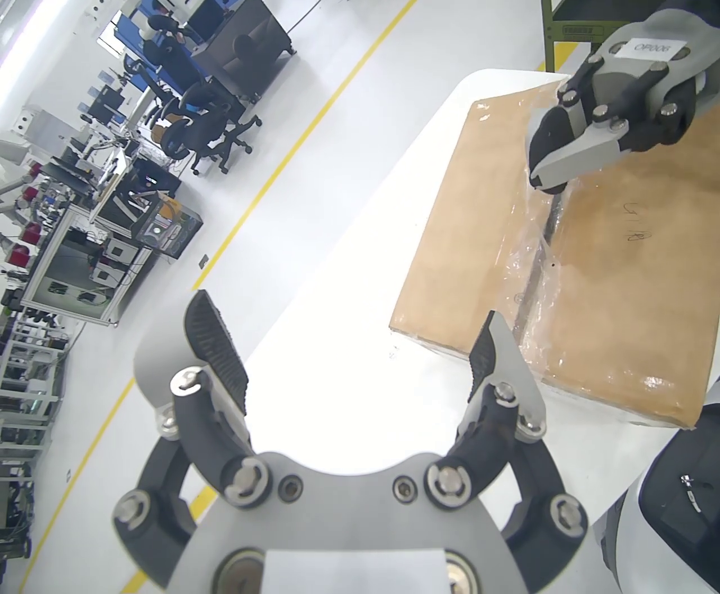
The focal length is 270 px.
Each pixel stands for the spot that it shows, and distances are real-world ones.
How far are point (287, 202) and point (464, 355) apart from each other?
6.376ft

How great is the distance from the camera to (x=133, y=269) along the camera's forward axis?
2.867 m

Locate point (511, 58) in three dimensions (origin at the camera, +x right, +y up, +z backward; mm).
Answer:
(847, 1267, -1308)

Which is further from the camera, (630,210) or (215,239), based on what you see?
(215,239)

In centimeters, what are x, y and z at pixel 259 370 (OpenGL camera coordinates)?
(-20.6, -16.1, -60.9)

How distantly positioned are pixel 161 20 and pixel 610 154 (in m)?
3.765

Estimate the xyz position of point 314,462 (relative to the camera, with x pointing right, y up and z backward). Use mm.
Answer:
(-62, -285, -464)

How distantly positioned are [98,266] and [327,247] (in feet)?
9.023

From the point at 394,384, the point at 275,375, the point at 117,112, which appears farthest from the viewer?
the point at 117,112

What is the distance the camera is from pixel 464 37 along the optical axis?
5.100 feet

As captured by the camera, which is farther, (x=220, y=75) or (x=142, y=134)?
(x=142, y=134)

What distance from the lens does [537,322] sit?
0.217 meters

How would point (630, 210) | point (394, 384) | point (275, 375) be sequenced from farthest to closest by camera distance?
point (275, 375), point (394, 384), point (630, 210)

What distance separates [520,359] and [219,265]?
2360mm

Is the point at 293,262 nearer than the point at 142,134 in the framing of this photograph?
Yes

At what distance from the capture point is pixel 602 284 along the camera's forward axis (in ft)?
0.662

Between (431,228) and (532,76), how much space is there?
465 millimetres

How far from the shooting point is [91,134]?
420.2 cm

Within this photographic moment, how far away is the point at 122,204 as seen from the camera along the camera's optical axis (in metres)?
2.412

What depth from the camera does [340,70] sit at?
2.198m

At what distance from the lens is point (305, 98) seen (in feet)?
7.738

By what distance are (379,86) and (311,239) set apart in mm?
1226

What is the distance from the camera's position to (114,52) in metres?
3.991
